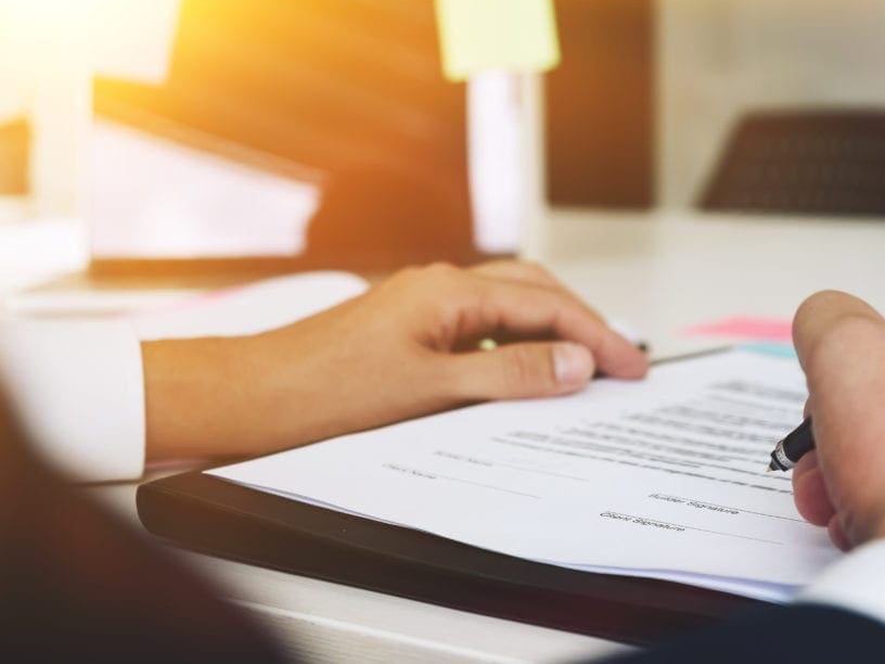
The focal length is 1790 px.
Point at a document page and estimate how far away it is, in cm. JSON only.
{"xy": [590, 479], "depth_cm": 64.3}
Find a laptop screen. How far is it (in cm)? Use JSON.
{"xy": [285, 137], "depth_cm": 121.2}
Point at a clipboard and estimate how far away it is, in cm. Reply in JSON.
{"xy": [420, 565], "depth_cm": 58.0}
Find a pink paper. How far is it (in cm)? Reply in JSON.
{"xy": [743, 329], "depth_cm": 96.8}
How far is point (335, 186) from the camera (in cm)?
122.7
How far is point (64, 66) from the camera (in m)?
1.397
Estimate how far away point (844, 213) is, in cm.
155.0
